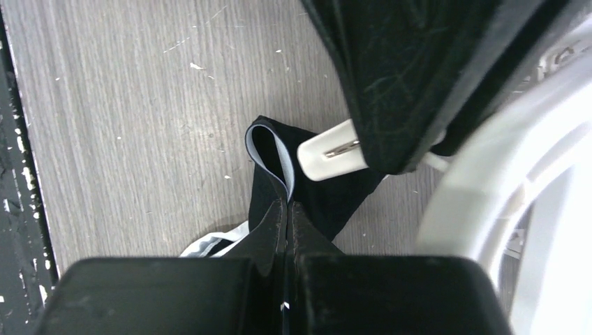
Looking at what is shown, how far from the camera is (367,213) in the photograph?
0.229m

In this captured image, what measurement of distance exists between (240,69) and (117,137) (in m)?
0.096

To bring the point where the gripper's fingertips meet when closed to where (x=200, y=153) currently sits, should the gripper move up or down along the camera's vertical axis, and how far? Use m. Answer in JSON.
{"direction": "up", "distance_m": 0.031}

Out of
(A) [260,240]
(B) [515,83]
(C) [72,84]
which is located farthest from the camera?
(C) [72,84]

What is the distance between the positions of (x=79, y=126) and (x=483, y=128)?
0.756 feet

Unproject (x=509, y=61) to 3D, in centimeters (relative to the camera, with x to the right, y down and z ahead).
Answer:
(3.9, -2.0, 5.3)

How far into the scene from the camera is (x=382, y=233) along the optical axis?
0.763 ft

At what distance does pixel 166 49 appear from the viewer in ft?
0.656

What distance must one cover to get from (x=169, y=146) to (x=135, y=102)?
3.6cm

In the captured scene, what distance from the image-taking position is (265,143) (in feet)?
0.560

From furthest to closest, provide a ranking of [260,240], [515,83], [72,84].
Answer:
[72,84], [260,240], [515,83]

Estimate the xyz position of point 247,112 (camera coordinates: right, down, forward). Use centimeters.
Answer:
(-3.1, -4.1, 21.0)

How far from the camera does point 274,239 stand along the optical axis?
3.68 inches

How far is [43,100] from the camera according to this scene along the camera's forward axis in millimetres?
197

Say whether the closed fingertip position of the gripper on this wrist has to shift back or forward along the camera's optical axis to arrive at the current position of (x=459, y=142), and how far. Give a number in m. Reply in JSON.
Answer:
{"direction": "back", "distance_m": 0.079}

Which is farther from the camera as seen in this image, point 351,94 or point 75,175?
point 75,175

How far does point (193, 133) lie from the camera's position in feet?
0.686

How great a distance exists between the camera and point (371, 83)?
0.066 metres

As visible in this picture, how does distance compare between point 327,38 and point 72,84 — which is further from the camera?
point 72,84

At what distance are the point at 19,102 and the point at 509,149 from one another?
0.264 meters

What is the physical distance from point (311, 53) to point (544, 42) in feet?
0.564

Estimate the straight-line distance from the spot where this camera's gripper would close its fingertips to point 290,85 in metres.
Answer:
0.099

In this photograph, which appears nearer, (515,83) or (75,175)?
(515,83)

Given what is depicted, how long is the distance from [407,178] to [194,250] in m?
0.166

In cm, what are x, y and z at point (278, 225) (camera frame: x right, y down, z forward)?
(-0.5, 1.9, 10.7)

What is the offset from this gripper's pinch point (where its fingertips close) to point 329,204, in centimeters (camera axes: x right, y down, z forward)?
(2.9, 0.5, 6.1)

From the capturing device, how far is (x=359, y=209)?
22.8 centimetres
